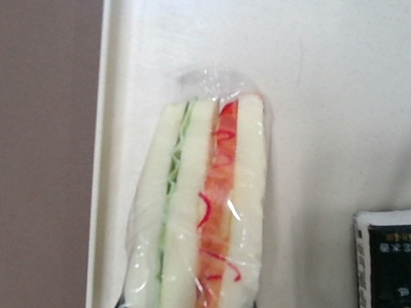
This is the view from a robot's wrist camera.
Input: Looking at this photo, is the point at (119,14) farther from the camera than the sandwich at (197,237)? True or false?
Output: true
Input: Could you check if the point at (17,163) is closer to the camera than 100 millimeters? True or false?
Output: false
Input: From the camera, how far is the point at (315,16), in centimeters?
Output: Relative to the camera, the point at (315,16) sits at a depth of 17.6 centimeters.
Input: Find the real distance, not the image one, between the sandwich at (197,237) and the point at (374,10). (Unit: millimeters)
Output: The Euclidean distance from the sandwich at (197,237) to the point at (374,10) measures 131 millimeters.
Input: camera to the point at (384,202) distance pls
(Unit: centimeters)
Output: The distance between the lens and the point at (384,202) is 18.3 centimeters.
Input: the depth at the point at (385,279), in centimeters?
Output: The camera sees the point at (385,279) at a depth of 15.9 centimeters.
